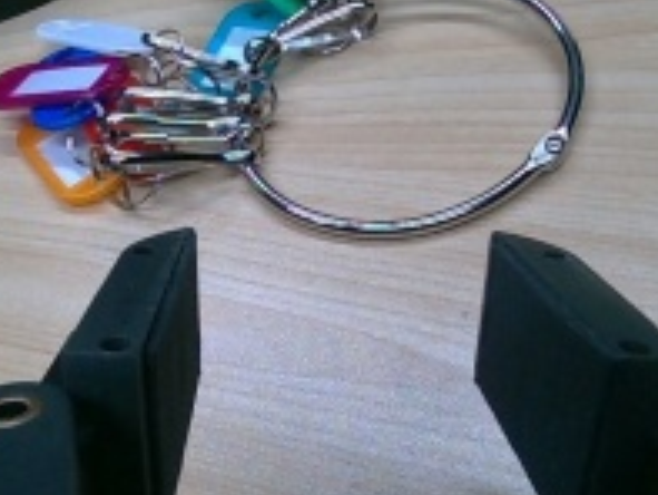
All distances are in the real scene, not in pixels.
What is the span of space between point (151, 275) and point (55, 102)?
12.2 centimetres

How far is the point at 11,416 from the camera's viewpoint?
0.067m

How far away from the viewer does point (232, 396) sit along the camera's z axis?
142 mm

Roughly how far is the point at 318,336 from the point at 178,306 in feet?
0.200

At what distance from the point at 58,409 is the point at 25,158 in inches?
5.99

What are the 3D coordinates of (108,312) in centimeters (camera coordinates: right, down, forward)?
(-2.5, 0.7, 8.0)

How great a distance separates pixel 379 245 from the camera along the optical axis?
6.27 inches

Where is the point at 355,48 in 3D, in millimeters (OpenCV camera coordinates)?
(7, -55, 204)

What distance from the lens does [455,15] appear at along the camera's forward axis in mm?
205

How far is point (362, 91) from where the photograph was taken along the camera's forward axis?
0.192 meters

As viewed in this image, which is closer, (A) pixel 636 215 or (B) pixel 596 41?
(A) pixel 636 215

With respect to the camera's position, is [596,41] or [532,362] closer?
[532,362]

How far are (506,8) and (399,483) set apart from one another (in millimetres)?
136

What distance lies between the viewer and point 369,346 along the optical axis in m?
0.144

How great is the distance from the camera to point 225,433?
0.450ft

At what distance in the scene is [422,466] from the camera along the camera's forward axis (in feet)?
0.417

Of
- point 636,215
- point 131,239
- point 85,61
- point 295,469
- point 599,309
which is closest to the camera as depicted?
point 599,309
